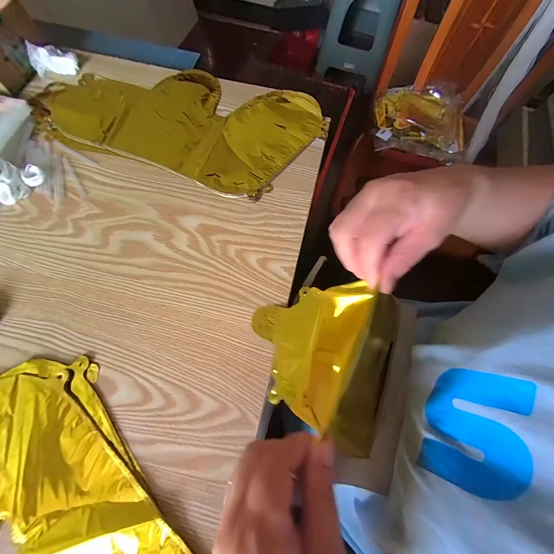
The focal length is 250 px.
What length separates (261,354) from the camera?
0.292 m

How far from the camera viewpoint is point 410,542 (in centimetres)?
16.8

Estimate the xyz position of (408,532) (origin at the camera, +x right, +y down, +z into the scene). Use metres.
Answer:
(0.089, 0.173, 0.171)

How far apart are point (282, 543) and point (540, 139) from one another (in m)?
1.664

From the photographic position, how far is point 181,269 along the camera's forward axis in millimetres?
325

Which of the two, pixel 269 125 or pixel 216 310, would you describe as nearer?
pixel 216 310

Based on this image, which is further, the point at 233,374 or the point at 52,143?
the point at 52,143

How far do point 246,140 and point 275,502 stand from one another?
42.1cm

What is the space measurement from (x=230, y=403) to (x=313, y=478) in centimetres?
15.0

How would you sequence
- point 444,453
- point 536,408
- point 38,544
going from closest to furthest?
1. point 536,408
2. point 444,453
3. point 38,544

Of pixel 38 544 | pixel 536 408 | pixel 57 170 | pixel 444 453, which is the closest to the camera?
pixel 536 408

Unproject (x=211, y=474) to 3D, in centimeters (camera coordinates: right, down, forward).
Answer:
(-6.6, 20.0, 25.5)

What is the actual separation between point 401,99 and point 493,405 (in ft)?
2.937

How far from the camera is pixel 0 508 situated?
0.235m

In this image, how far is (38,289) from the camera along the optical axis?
31.3 cm

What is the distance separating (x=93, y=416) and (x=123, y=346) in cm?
7.3

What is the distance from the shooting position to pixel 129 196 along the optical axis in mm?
360

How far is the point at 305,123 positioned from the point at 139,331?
0.387 m

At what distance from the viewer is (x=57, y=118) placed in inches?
15.69

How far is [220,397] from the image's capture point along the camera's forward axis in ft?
0.912

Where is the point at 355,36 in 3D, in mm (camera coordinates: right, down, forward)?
(421, -1289, 1346)

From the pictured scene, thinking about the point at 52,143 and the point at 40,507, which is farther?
the point at 52,143

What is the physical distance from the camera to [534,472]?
138 mm
